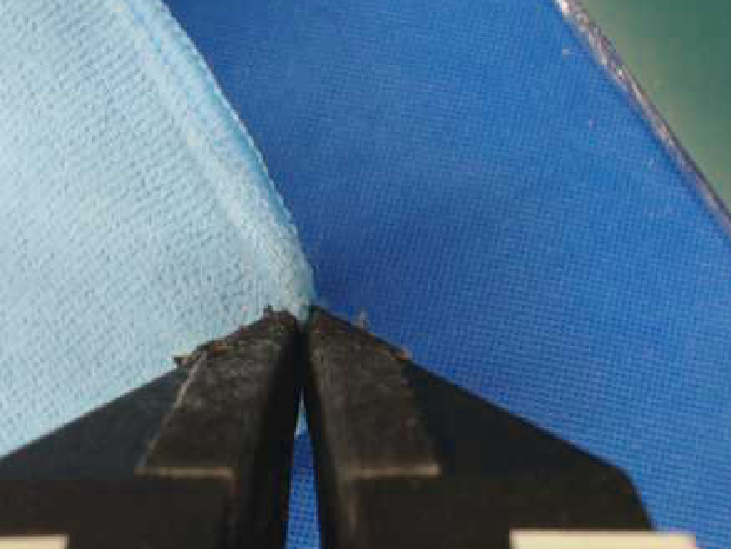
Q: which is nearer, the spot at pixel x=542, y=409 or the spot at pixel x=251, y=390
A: Checking the spot at pixel x=542, y=409 against the spot at pixel x=251, y=390, the one with less depth is the spot at pixel x=251, y=390.
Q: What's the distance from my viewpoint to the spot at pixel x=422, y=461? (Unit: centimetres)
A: The z-distance from the camera to the spot at pixel x=422, y=461 is 9.1 cm.
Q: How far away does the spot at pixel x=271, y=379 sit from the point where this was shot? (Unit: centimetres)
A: From the lens, the spot at pixel x=271, y=379 is about 11.8 cm away.
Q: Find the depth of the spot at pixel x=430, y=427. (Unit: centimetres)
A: The range from the camera to the spot at pixel x=430, y=427 is 9.9 cm.
